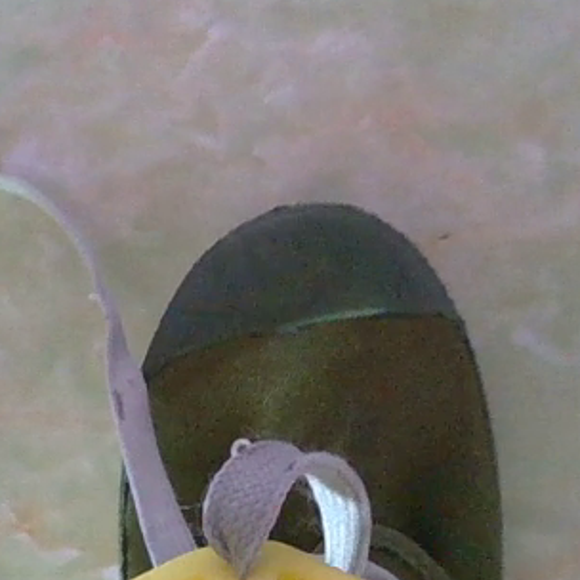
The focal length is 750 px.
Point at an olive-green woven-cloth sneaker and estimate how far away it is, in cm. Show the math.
Pixel: (313, 334)
Opposite edges: (166, 467), (484, 401)
Apparent span = √((484 − 166)² + (467 − 401)²) = 325 px
Actual span ≈ 8.6 cm
Depth = focal length × actual span / apparent span = 750 × 8.6 / 325 = 19.8 cm
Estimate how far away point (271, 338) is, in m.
0.203
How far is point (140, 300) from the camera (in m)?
0.252
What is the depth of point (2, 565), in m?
0.234
